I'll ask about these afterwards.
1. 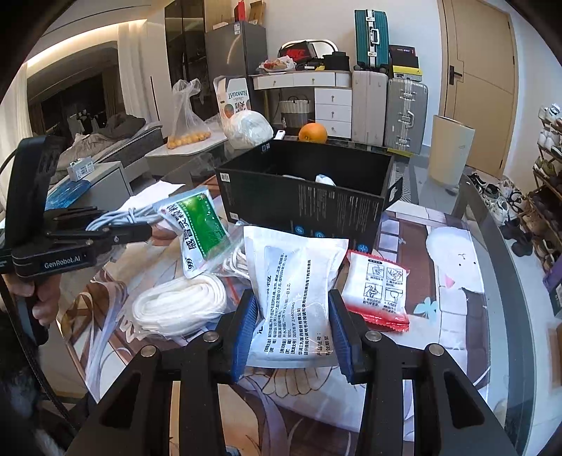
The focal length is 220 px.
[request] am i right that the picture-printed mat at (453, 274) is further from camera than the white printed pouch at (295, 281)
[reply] yes
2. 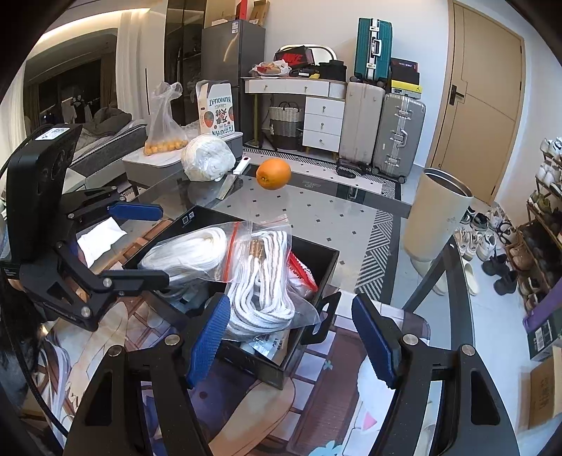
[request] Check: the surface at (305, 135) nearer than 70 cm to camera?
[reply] no
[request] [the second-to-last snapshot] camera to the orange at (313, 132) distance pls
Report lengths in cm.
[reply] around 43.8 cm
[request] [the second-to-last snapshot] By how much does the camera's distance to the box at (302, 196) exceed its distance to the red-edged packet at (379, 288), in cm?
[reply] around 3.5 cm
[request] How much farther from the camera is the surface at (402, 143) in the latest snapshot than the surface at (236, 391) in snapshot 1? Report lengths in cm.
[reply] 129.8 cm
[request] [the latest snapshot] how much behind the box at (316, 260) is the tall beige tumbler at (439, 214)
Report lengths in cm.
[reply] around 3.6 cm
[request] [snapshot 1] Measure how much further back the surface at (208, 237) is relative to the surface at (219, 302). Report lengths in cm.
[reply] around 2.9 cm
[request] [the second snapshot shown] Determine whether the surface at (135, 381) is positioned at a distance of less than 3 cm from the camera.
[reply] no
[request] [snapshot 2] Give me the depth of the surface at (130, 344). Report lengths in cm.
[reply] around 16.9 cm
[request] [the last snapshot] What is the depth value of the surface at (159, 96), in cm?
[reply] around 71.0 cm
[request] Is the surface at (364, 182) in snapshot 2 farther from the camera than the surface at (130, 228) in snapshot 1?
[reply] yes
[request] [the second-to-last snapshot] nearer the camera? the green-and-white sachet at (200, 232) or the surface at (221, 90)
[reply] the green-and-white sachet at (200, 232)
